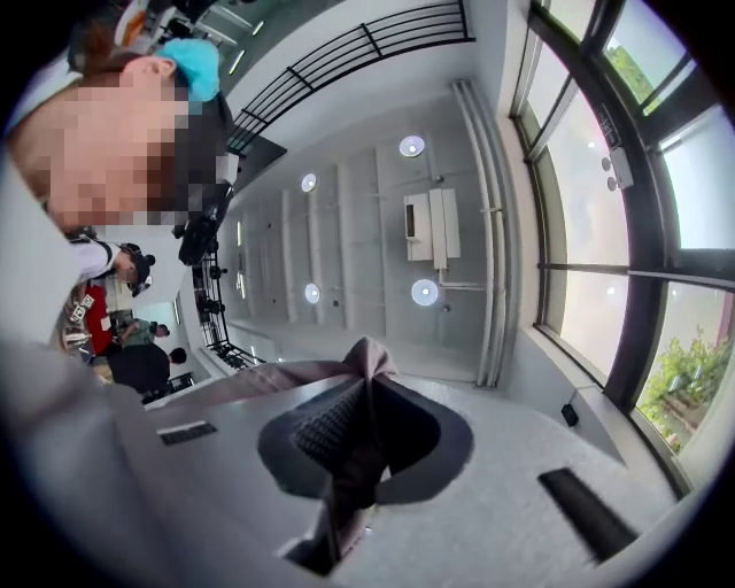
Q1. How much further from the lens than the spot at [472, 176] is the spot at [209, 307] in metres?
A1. 1.6 meters

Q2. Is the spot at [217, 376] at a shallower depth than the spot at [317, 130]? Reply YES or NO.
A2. YES

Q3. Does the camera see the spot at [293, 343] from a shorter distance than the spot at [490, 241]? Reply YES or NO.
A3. NO

